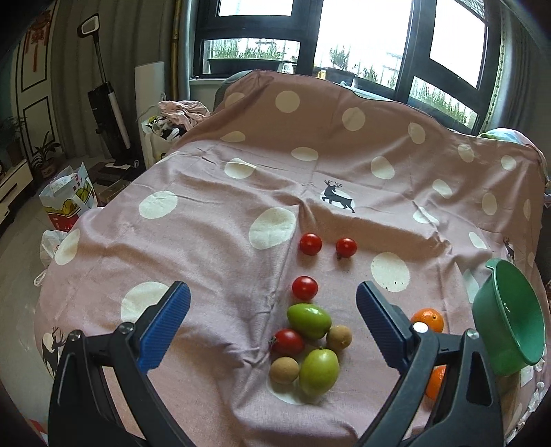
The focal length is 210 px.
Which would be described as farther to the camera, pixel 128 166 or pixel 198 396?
pixel 128 166

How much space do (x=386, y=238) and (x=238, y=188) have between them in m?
0.251

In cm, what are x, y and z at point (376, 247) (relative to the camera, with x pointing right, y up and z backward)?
(15.2, -3.4, -29.3)

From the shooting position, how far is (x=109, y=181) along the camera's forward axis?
965 mm

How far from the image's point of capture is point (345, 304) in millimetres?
225

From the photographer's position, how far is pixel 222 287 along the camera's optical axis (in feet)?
0.739

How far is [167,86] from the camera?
806 mm

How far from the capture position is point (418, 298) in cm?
23.0

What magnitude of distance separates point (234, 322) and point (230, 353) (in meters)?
0.039

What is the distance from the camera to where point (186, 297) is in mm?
102

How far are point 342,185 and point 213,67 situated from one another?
46.83 inches

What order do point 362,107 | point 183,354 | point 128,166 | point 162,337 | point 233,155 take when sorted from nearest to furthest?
point 162,337 < point 183,354 < point 233,155 < point 362,107 < point 128,166

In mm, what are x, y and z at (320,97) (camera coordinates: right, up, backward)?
(122, 349, -494)

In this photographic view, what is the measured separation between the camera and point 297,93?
19.80 inches

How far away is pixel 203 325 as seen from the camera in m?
0.168

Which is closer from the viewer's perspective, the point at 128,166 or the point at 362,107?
the point at 362,107

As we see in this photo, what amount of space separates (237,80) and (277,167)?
31.5 centimetres
